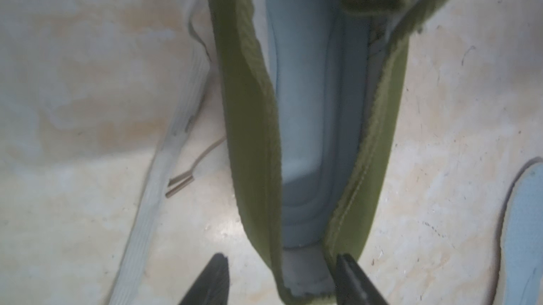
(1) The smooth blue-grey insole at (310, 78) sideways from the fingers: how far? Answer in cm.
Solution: Around 2.1 cm right.
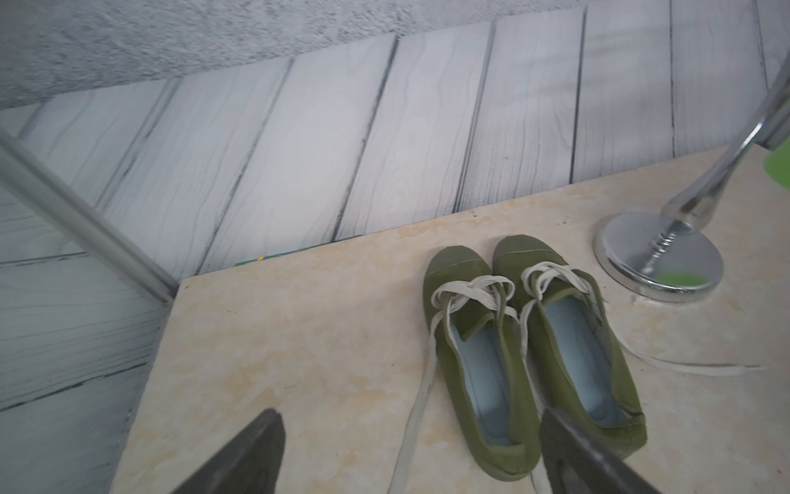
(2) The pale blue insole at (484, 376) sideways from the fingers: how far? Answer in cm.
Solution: Around 8.3 cm right.
